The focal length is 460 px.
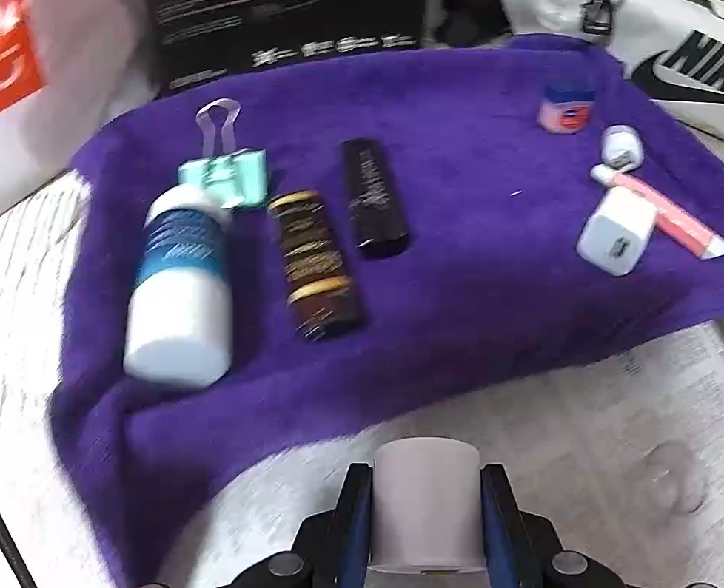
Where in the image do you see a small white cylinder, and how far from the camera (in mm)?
(424, 506), 95 mm

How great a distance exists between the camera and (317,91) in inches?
10.05

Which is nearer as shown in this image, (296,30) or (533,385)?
(533,385)

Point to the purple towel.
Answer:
(470, 308)

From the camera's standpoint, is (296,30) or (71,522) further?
(296,30)

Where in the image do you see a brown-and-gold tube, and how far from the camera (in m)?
[314, 262], 0.177 m

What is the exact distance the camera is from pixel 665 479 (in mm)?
128

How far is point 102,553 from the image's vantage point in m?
0.09

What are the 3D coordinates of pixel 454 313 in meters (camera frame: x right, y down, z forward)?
(0.036, 0.007, 0.172)

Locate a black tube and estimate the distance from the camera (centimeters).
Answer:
(374, 197), 19.9 centimeters

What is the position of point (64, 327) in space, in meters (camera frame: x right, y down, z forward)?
(-0.107, 0.007, 0.138)

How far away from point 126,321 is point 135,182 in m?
0.09

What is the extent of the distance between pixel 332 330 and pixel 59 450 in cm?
10.1

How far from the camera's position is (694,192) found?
0.22 m

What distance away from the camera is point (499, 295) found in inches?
6.98

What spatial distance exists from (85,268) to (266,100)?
14.6cm

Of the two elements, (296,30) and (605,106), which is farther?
(296,30)

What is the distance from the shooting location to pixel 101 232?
0.566 ft

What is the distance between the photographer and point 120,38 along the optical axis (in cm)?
24.8

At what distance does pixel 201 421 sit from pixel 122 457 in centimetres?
2.6

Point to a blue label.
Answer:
[181, 244]

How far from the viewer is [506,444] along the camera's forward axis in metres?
0.14

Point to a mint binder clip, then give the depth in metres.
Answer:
(226, 169), 0.209 metres
